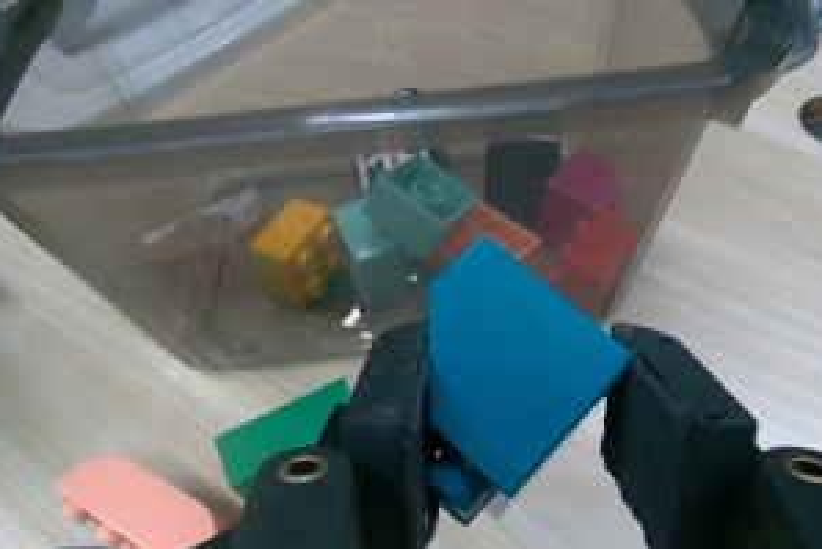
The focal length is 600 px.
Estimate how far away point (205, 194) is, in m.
0.158
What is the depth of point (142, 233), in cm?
17.1
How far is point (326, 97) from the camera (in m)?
0.298
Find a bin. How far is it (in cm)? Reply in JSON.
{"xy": [255, 155], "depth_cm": 13.6}
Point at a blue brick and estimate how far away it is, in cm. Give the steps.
Pixel: (525, 362)
Edges: (428, 299), (572, 428)
Span in the image = sqrt((572 - 428)**2 + (428 - 299)**2) = 193 px
Physical span ~ 2.9 cm
Distance = focal length * physical span / span in the image = 600 * 2.9 / 193 = 9.0 cm
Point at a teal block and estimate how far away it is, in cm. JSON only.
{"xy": [417, 200], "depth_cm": 17.1}
